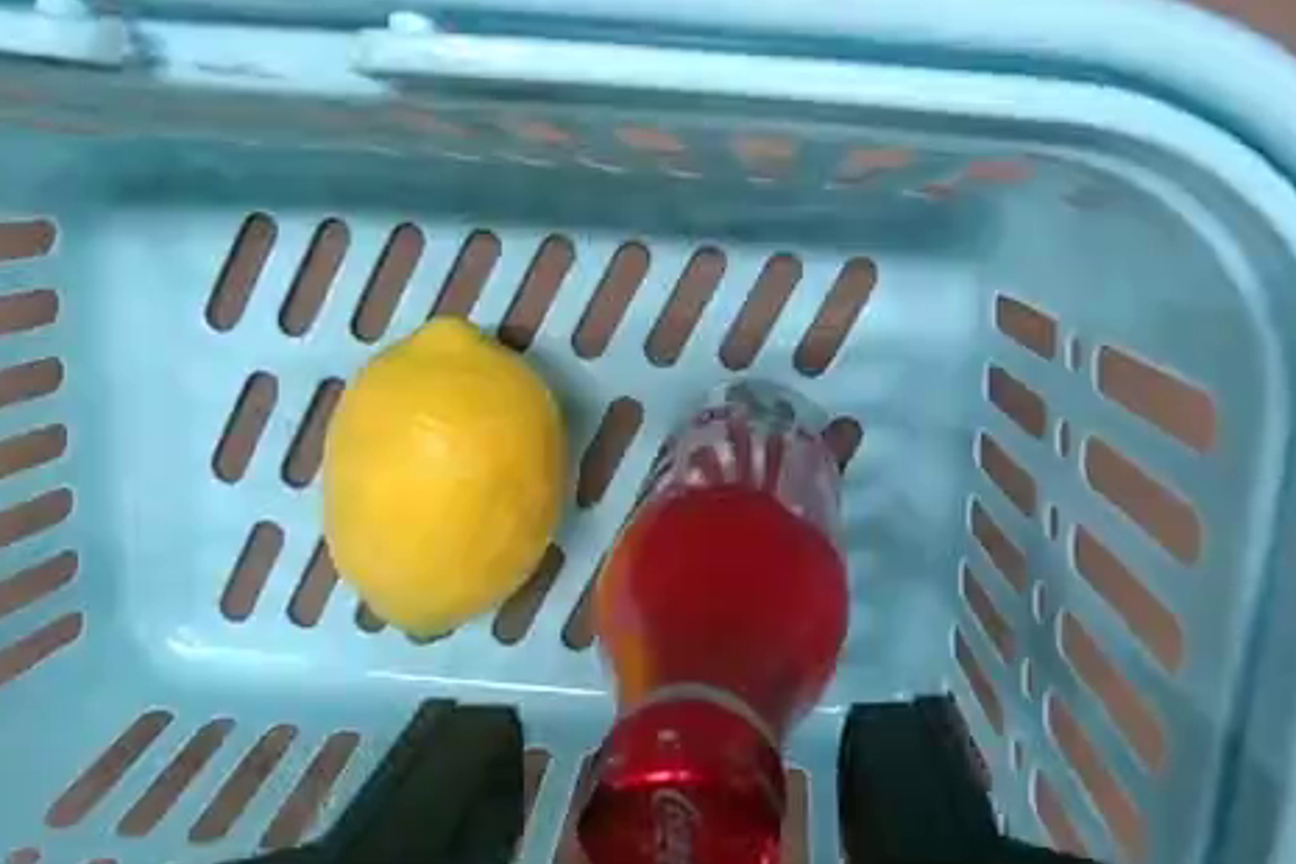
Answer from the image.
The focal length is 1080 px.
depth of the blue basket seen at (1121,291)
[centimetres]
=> 19.5 centimetres
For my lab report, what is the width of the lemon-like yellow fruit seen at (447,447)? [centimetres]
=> 7.1 centimetres
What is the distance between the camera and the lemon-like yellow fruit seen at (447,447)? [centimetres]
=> 27.0 centimetres
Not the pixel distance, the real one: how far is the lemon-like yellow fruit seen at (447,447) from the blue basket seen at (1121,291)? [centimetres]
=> 16.5 centimetres
